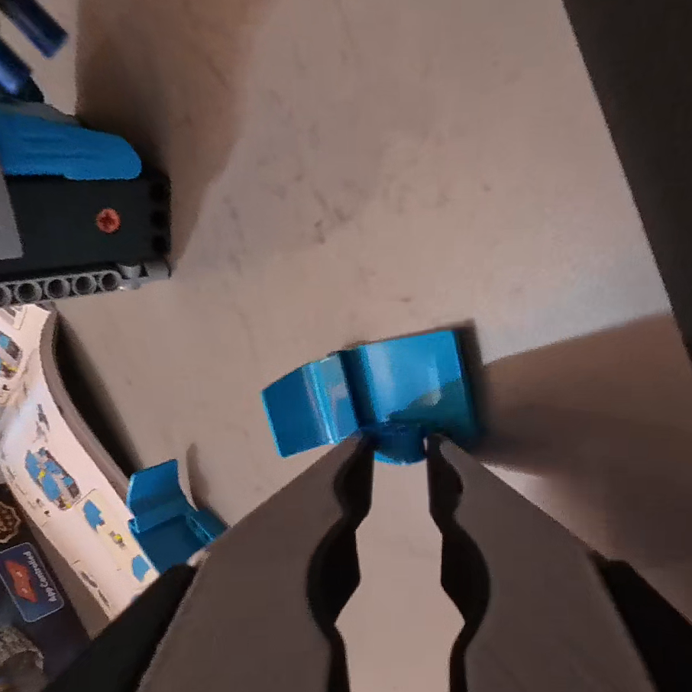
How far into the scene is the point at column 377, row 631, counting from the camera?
18.9 centimetres.
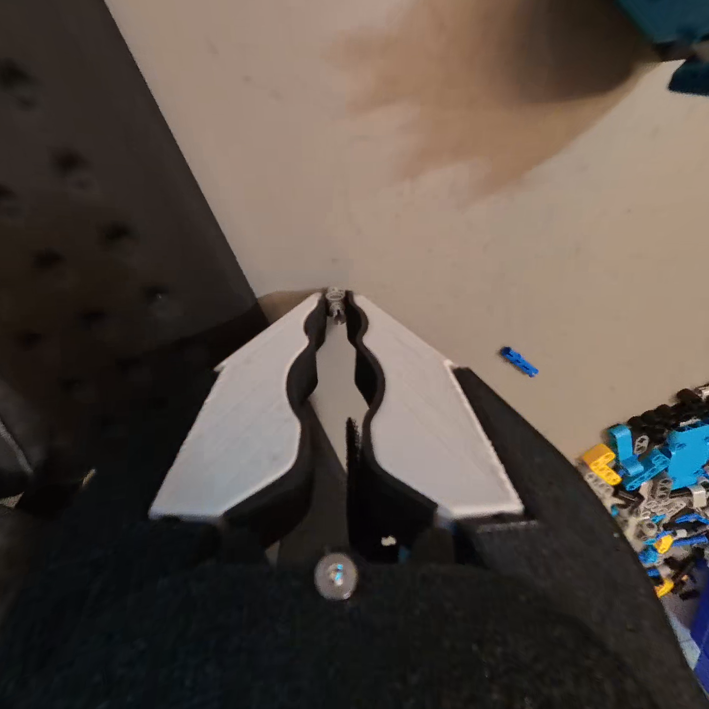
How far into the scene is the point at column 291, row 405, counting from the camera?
8.7 centimetres.
